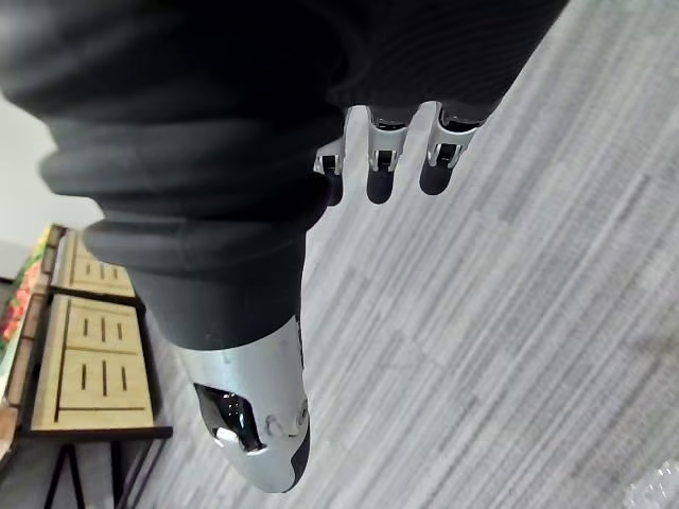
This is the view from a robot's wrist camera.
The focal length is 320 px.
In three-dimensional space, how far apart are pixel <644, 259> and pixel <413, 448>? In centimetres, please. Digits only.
53.8
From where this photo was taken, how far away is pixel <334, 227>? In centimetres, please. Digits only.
105.7
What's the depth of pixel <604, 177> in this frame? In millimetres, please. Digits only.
560
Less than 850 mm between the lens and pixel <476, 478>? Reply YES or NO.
YES
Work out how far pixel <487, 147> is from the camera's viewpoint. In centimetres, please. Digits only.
73.4
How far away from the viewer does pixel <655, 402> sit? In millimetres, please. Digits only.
446
